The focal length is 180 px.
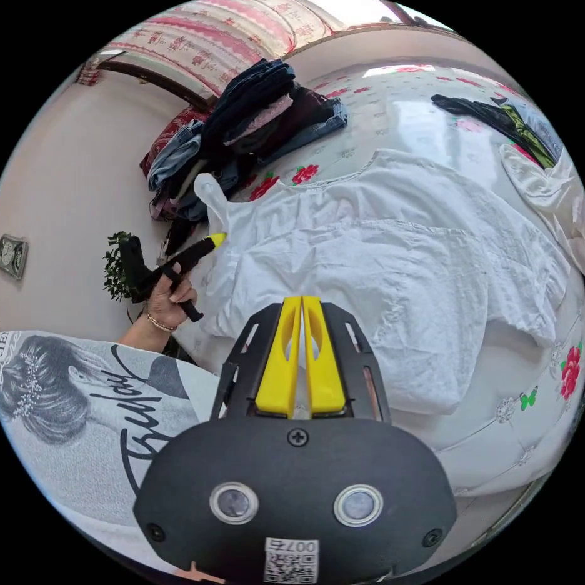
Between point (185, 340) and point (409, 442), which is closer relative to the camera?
point (409, 442)

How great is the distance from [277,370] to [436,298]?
178mm

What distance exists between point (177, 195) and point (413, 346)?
3.052 ft

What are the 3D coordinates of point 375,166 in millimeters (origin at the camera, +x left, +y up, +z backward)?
(-169, 258, -284)

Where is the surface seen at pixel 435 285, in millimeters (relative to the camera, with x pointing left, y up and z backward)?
(-157, 10, -155)

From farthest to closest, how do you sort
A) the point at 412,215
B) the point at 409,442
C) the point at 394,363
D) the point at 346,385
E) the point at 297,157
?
the point at 297,157 > the point at 412,215 > the point at 394,363 > the point at 346,385 > the point at 409,442

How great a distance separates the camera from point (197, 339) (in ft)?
1.602

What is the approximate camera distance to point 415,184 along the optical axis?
208 mm

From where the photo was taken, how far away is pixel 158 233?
47.54 inches

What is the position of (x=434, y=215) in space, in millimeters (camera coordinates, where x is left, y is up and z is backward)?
(-196, 110, -185)

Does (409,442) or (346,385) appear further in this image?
(346,385)

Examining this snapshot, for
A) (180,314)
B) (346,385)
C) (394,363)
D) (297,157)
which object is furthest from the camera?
(297,157)

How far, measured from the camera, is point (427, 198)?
7.65 inches

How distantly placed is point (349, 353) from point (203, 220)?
3.102 ft

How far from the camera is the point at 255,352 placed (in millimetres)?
78

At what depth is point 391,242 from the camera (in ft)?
0.669

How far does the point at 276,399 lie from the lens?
5.9cm

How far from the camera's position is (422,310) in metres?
0.150

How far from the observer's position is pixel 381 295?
180 mm

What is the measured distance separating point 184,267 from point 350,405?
293 mm

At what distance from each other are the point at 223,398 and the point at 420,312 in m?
0.184

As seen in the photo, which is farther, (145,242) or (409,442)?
(145,242)

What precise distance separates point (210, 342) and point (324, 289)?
0.362 metres
